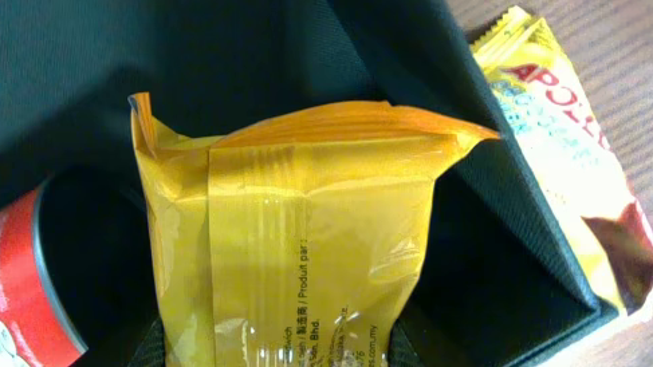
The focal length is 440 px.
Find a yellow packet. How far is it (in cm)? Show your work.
Position in the image: (520, 58)
Edge pixels: (502, 18), (644, 302)
Size in pixels = sqrt((644 - 502)**2 + (302 - 18)**2) = 318 px
True size ~ 9.5 cm
Distance = focal length * true size / size in pixels = 440 * 9.5 / 318 = 13.1 cm
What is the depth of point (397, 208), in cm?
6.9
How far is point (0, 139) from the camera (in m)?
0.147
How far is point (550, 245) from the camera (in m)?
0.079
